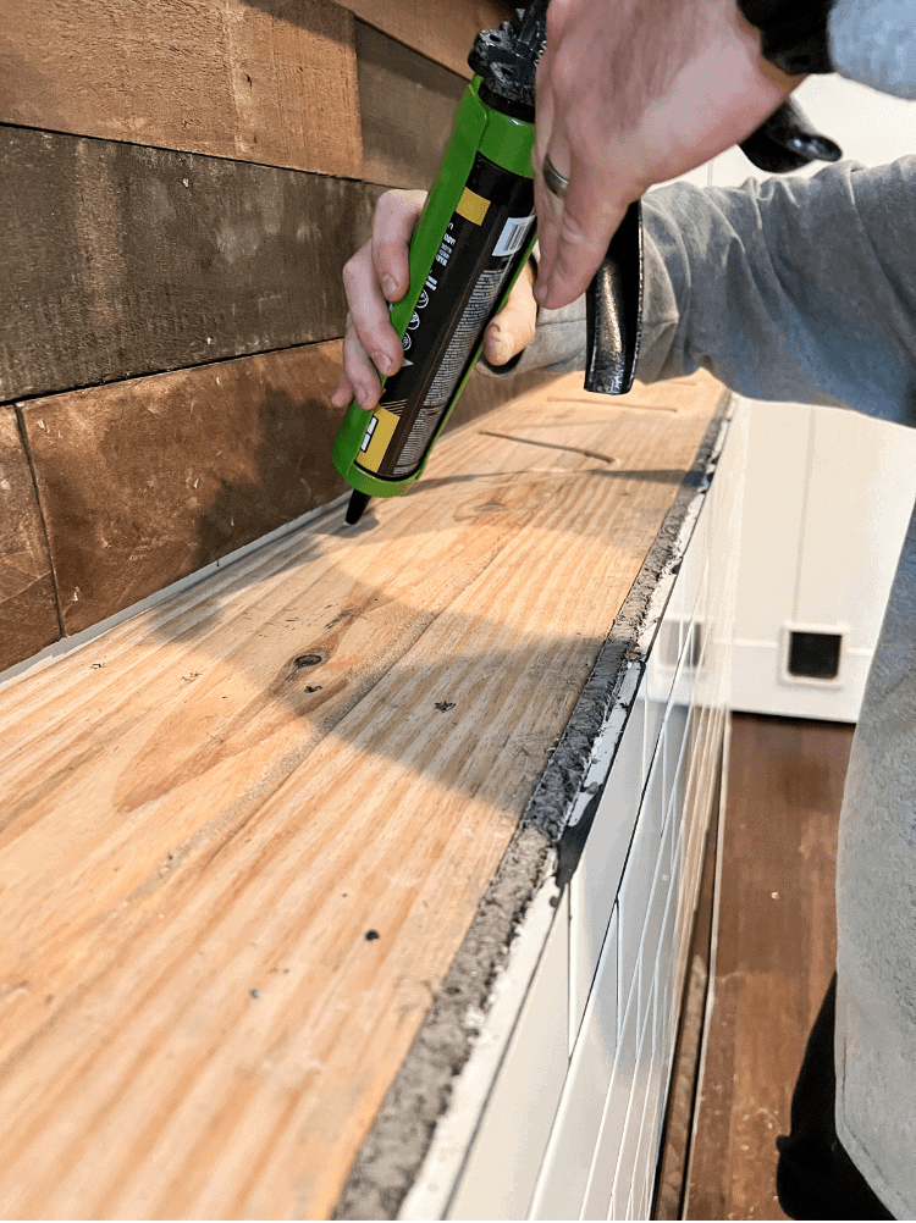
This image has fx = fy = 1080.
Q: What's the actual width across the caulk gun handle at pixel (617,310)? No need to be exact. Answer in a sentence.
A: The caulk gun handle at pixel (617,310) has a width of 3 cm.
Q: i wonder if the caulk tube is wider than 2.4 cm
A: Yes
